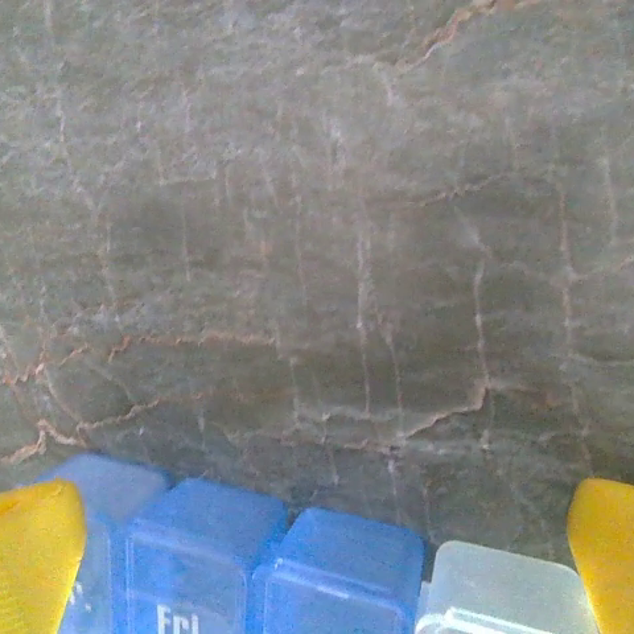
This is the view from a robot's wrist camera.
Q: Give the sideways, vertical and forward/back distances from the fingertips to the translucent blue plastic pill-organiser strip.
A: 24 millimetres to the left, 7 millimetres down, 5 millimetres back
